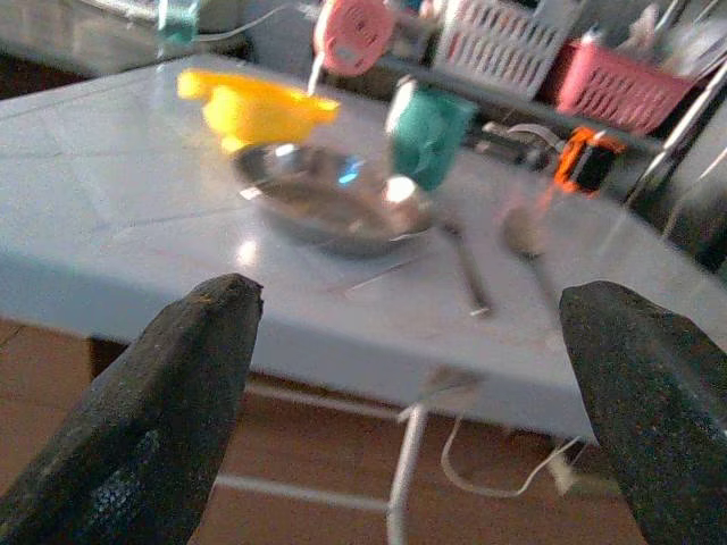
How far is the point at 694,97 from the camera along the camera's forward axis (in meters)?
0.93

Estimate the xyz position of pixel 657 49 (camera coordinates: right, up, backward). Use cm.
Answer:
(62.9, 46.0, -97.4)

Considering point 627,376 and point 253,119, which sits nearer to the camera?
point 627,376

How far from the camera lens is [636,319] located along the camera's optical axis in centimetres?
7.7

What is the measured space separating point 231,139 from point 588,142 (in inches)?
22.97

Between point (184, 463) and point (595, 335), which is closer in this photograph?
point (184, 463)

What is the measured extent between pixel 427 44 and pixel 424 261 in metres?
0.71

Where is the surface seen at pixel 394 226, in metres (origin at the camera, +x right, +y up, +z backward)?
(0.026, 0.031, -0.370)

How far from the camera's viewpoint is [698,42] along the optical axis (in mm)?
893

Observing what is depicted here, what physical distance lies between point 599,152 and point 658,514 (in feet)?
2.56

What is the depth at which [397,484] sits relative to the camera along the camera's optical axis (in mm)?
811

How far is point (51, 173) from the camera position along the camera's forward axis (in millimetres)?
294

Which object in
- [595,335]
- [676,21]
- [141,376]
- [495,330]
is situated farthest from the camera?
[676,21]

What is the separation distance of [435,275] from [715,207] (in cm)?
86.4

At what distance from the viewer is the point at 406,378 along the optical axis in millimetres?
262

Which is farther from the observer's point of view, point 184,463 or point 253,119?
point 253,119

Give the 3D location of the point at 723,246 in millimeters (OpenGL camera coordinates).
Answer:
(706, 36, -893)

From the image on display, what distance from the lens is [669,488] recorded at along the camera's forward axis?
0.216ft

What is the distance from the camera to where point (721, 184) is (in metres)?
0.89

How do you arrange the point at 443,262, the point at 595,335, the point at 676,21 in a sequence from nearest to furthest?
the point at 595,335, the point at 443,262, the point at 676,21

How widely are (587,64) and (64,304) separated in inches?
37.61

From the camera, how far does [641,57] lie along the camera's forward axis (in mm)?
965
